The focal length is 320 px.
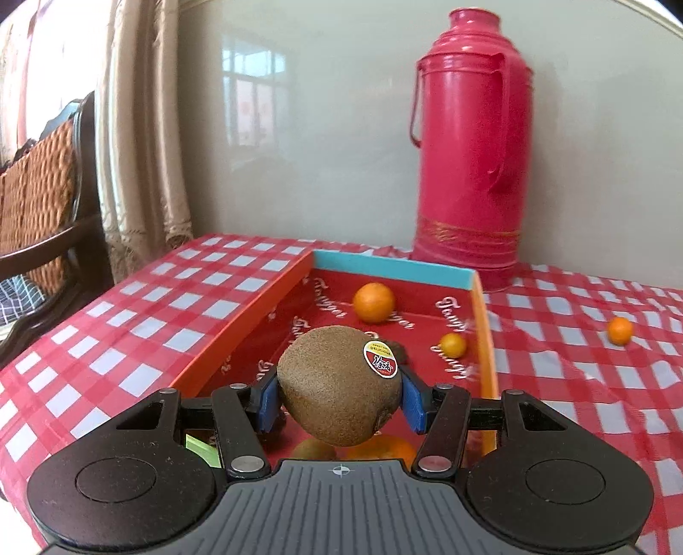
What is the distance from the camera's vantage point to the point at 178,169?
1.815ft

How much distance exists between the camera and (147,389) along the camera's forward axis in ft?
0.737

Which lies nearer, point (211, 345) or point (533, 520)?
point (533, 520)

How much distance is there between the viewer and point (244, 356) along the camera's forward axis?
9.03 inches

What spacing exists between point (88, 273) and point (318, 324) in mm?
642

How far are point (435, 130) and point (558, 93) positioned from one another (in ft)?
0.882

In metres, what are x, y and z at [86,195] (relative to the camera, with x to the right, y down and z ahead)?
(-0.607, -0.238, 0.551)

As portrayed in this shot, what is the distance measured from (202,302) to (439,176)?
319 millimetres

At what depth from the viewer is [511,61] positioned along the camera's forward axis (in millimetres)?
218

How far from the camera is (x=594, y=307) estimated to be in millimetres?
336

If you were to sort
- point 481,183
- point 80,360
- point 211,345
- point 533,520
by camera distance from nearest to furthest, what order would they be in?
1. point 533,520
2. point 211,345
3. point 80,360
4. point 481,183

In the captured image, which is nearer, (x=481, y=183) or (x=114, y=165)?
(x=481, y=183)

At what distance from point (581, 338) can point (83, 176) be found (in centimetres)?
97.6

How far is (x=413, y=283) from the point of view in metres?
0.319

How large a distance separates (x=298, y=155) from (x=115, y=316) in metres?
0.401

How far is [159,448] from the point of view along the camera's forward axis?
0.201 ft

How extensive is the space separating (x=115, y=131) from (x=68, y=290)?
15.75 inches

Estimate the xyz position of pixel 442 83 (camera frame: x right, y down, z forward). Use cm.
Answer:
(11.6, -24.5, 29.5)

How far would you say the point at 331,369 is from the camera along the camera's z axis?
12.1 cm

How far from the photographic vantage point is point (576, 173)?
1.289 ft

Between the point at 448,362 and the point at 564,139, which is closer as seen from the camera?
the point at 448,362

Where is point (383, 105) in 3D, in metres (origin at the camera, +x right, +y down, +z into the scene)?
(0.067, -0.309, 0.451)

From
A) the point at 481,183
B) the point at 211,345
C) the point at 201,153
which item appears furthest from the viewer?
the point at 201,153
